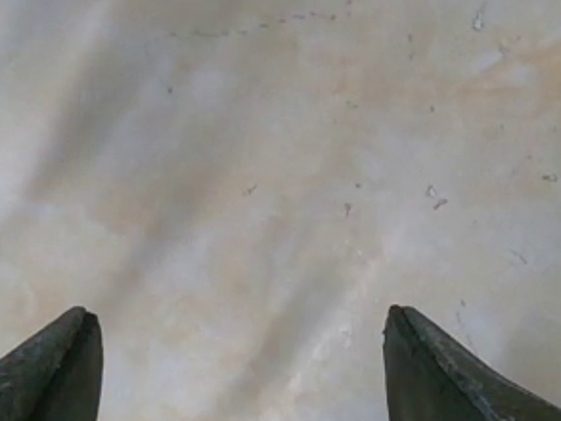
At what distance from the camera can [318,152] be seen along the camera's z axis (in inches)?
8.94

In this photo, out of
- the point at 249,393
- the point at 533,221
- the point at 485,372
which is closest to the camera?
the point at 485,372

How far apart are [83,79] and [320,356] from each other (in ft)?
0.433

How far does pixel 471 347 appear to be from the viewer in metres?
0.193

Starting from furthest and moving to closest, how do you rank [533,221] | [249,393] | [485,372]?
[249,393], [533,221], [485,372]

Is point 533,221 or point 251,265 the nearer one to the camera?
point 533,221

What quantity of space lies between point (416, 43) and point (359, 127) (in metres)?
0.027

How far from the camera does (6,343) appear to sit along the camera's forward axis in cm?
26.5

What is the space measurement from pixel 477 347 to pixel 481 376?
85 mm

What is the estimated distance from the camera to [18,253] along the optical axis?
27.3 cm

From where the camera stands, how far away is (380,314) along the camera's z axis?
20.6 centimetres

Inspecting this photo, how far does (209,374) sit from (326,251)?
0.046 m

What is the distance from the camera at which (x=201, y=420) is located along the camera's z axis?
22.2 cm

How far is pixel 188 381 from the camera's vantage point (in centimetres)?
22.8

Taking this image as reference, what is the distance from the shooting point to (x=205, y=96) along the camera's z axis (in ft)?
0.827

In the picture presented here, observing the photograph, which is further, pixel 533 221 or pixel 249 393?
pixel 249 393

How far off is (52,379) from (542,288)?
0.120 meters

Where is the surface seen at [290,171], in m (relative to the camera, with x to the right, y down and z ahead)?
(0.003, -0.011, 0.230)

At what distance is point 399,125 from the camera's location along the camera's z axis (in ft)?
0.713

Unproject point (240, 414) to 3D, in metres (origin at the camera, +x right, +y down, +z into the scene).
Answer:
(-0.011, 0.054, 0.217)

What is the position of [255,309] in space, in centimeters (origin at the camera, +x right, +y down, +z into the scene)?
(-0.7, 2.7, 22.4)

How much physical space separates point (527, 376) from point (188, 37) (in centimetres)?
14.6
